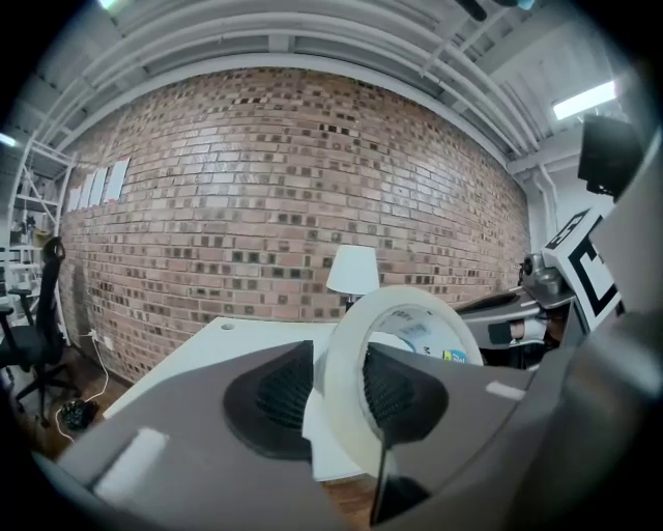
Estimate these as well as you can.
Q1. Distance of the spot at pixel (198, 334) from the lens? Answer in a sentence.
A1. The camera sees the spot at pixel (198, 334) at a depth of 17.0in.

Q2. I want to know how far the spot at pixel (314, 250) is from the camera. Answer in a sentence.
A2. The spot at pixel (314, 250) sits 27.3in from the camera.

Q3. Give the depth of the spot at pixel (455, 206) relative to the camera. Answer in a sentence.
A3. From where the picture was taken, the spot at pixel (455, 206) is about 34.6in away.

